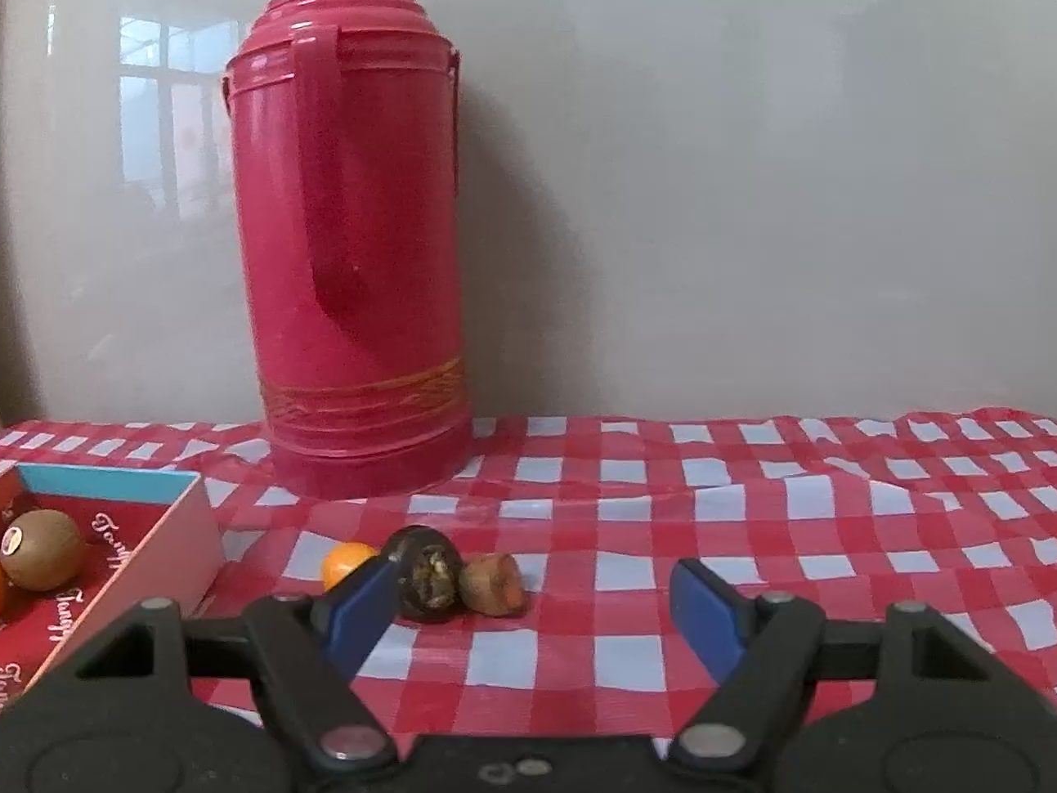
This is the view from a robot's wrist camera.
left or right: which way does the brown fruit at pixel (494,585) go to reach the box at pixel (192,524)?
left
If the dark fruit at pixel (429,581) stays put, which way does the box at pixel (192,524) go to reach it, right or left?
right
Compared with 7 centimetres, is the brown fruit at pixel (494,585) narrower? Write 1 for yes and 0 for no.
1
